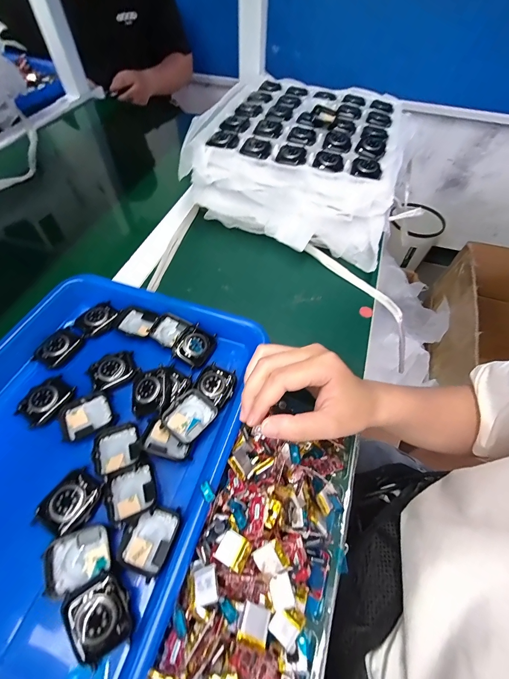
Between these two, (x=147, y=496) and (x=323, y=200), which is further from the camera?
(x=323, y=200)

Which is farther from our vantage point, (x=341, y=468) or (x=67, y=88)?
(x=67, y=88)

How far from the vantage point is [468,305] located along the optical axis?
30.39 inches

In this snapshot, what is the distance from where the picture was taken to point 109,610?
0.640ft

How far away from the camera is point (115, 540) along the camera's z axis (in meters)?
0.220

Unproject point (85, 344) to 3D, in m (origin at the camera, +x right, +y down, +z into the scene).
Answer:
(-0.177, 0.006, 0.321)

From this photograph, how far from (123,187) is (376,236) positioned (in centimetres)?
81.8

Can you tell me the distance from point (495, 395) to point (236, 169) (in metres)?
0.394

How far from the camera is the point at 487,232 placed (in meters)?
1.107

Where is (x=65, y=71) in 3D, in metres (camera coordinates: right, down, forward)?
(-0.424, -0.601, 0.687)

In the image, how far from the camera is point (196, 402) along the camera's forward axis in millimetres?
282

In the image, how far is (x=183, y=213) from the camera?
17.83 inches

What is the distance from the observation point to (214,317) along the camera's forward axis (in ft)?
1.081

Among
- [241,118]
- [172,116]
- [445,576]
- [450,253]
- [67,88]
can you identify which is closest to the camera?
[445,576]

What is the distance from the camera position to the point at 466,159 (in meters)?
0.939

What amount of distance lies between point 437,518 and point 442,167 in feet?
3.634

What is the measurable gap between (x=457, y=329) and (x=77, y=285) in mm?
836

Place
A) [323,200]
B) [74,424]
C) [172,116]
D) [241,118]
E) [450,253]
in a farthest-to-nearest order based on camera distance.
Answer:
[450,253] → [172,116] → [241,118] → [323,200] → [74,424]

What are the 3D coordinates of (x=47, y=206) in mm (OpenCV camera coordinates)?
(-514, -329, 759)

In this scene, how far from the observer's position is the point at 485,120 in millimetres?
821

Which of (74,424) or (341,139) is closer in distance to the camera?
(74,424)

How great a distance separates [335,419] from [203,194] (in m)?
0.363

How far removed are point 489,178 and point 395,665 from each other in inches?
48.09
